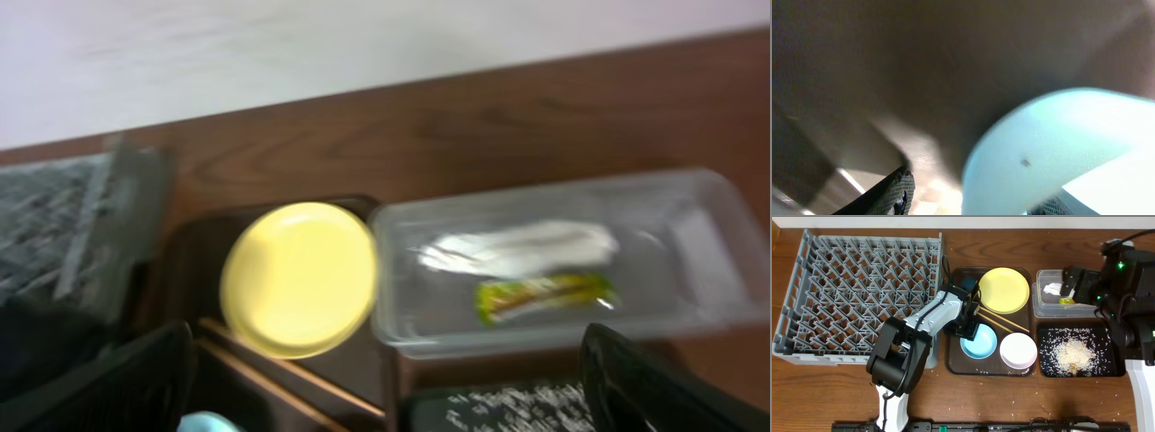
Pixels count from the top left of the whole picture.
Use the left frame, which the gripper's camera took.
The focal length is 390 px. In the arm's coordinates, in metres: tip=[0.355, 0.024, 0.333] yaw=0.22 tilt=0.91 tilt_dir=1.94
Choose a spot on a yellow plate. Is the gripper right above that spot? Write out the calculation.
Yellow plate: at (301, 278)
Where the gripper would land: (443, 399)
Gap right in the picture ≈ -0.163 m
Gap up in the picture ≈ 0.132 m
Picture right, in the arm's axes = (cos(yaw), sin(yaw)) = (cos(0.22), sin(0.22)) = (0.976, 0.218)
Picture up, in the arm's axes = (-sin(yaw), cos(yaw)) = (-0.218, 0.976)
Move = gap right × picture right + gap up × picture up = -0.163 × (0.976, 0.218) + 0.132 × (-0.218, 0.976) = (-0.188, 0.093) m
New position = tip + move = (0.355, 0.024) + (-0.188, 0.093) = (0.167, 0.117) m
Distance to move = √((-0.188)² + 0.093²) = 0.210 m
Lined up (within 0.02 m)? 0.210 ≥ 0.02, so no
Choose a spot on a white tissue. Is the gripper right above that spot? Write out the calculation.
White tissue: at (518, 250)
Where the gripper would land: (443, 399)
Gap right in the picture ≈ 0.089 m
Gap up in the picture ≈ 0.145 m
Picture right, in the arm's axes = (cos(yaw), sin(yaw)) = (cos(0.22), sin(0.22)) = (0.976, 0.218)
Picture up, in the arm's axes = (-sin(yaw), cos(yaw)) = (-0.218, 0.976)
Move = gap right × picture right + gap up × picture up = 0.089 × (0.976, 0.218) + 0.145 × (-0.218, 0.976) = (0.055, 0.161) m
New position = tip + move = (0.355, 0.024) + (0.055, 0.161) = (0.410, 0.185) m
Distance to move = √(0.055² + 0.161²) = 0.170 m
Lined up (within 0.02 m)? 0.170 ≥ 0.02, so no
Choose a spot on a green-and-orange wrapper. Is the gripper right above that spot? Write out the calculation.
Green-and-orange wrapper: at (543, 294)
Where the gripper would land: (443, 399)
Gap right in the picture ≈ 0.107 m
Gap up in the picture ≈ 0.097 m
Picture right, in the arm's axes = (cos(yaw), sin(yaw)) = (cos(0.22), sin(0.22)) = (0.976, 0.218)
Picture up, in the arm's axes = (-sin(yaw), cos(yaw)) = (-0.218, 0.976)
Move = gap right × picture right + gap up × picture up = 0.107 × (0.976, 0.218) + 0.097 × (-0.218, 0.976) = (0.083, 0.118) m
New position = tip + move = (0.355, 0.024) + (0.083, 0.118) = (0.438, 0.142) m
Distance to move = √(0.083² + 0.118²) = 0.144 m
Lined up (within 0.02 m)? 0.144 ≥ 0.02, so no
